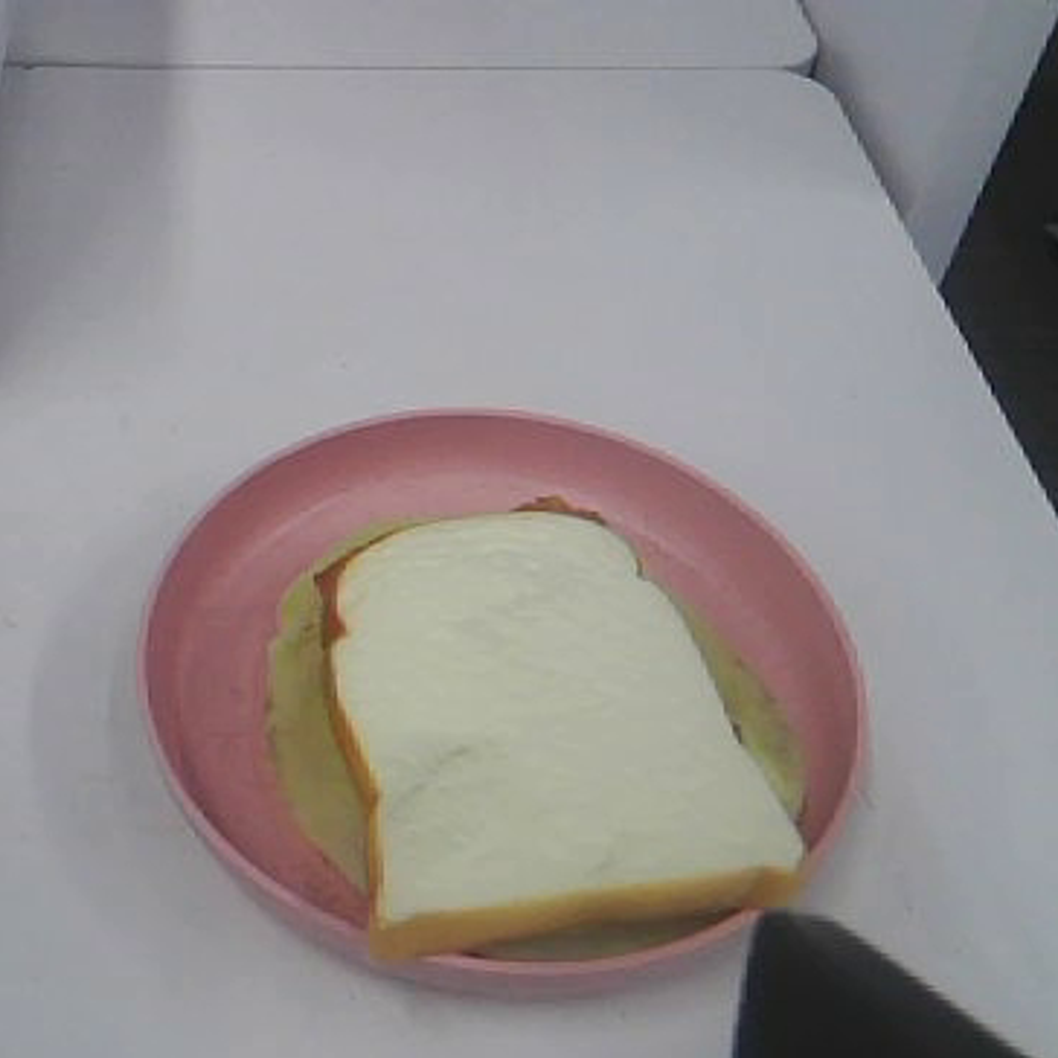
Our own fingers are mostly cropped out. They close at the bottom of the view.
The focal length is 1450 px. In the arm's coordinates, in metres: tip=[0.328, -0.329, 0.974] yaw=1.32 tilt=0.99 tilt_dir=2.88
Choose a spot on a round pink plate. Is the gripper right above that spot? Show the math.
Round pink plate: at (222, 582)
Where the gripper would land: below the picture
Gap right in the picture ≈ -0.019 m
Gap up in the picture ≈ 0.241 m
Picture right, in the arm's axes = (cos(yaw), sin(yaw)) = (cos(1.32), sin(1.32)) = (0.248, 0.969)
Picture up, in the arm's axes = (-sin(yaw), cos(yaw)) = (-0.969, 0.248)
Move = gap right × picture right + gap up × picture up = -0.019 × (0.248, 0.969) + 0.241 × (-0.969, 0.248) = (-0.238, 0.041) m
Goal = tip + move = (0.328, -0.329) + (-0.238, 0.041) = (0.090, -0.288) m
Distance to move = √((-0.238)² + 0.041²) = 0.242 m
Lined up (within 0.02 m)? 0.242 ≥ 0.02, so no
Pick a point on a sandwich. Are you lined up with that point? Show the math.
Sandwich: at (556, 725)
Where the gripper would land: below the picture
Gap right in the picture ≈ 0.071 m
Gap up in the picture ≈ 0.160 m
Picture right, in the arm's axes = (cos(yaw), sin(yaw)) = (cos(1.32), sin(1.32)) = (0.248, 0.969)
Picture up, in the arm's axes = (-sin(yaw), cos(yaw)) = (-0.969, 0.248)
Move = gap right × picture right + gap up × picture up = 0.071 × (0.248, 0.969) + 0.160 × (-0.969, 0.248) = (-0.137, 0.108) m
Goal = tip + move = (0.328, -0.329) + (-0.137, 0.108) = (0.191, -0.221) m
Distance to move = √((-0.137)² + 0.108²) = 0.174 m
Lined up (within 0.02 m)? 0.174 ≥ 0.02, so no
